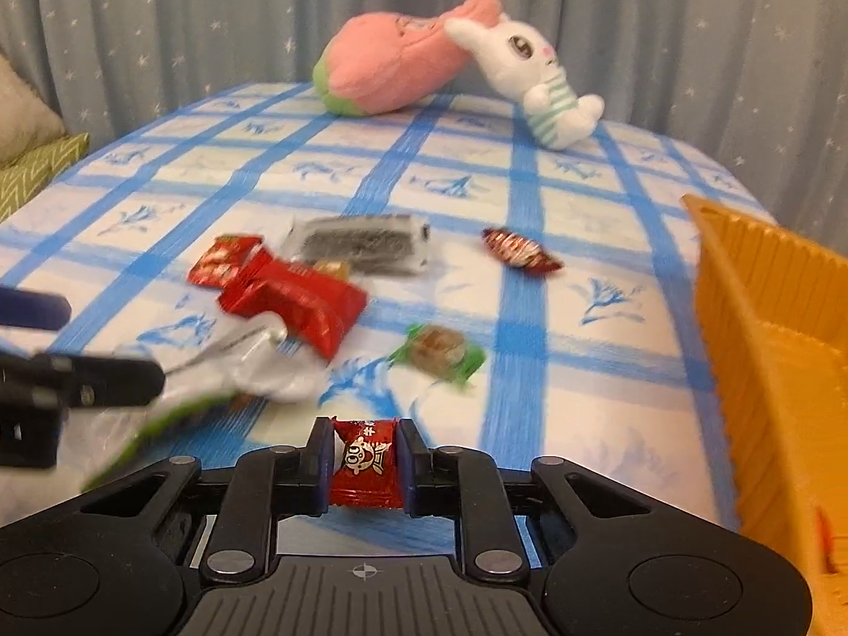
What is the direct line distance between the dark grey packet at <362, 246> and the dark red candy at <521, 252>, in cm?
~9.6 cm
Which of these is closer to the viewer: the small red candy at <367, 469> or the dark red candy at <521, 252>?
I'd say the small red candy.
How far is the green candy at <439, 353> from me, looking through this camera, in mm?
About 200 mm from the camera.
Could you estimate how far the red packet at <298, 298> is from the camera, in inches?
Depth: 8.1 in.
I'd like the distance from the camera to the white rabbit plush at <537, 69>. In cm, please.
The white rabbit plush at <537, 69> sits about 39.1 cm away.
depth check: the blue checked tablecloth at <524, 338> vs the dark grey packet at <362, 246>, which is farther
the dark grey packet
